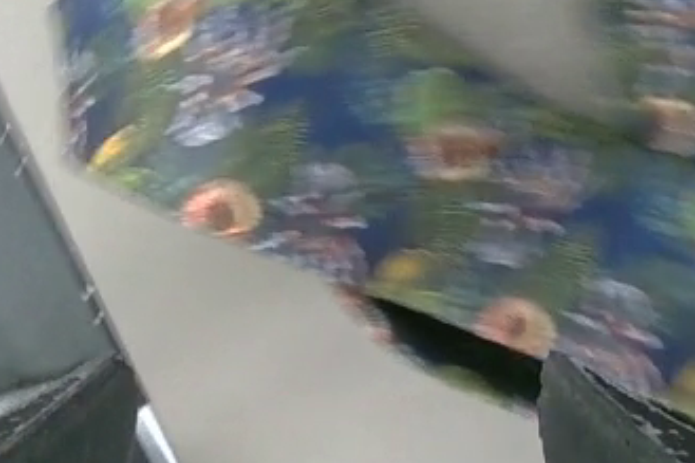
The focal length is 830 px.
Q1. Please report the distance between the lens and the dark paisley fabric at pixel (252,91).
A1. 21.1cm

Q2. How far do I shift left or right to line up with the dark paisley fabric at pixel (252,91)?
A2. Left: 2.3cm

